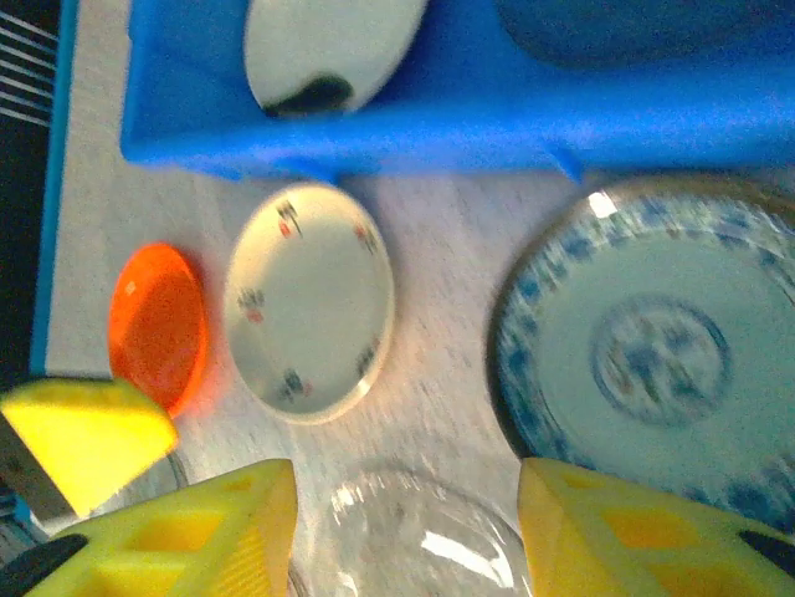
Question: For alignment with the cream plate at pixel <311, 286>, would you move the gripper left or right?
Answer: Left

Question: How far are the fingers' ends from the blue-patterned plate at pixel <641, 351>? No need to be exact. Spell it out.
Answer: Sixteen centimetres

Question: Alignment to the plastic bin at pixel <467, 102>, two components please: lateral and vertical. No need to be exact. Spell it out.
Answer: Right: two centimetres and up: six centimetres

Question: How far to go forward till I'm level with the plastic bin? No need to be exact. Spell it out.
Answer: Ten centimetres

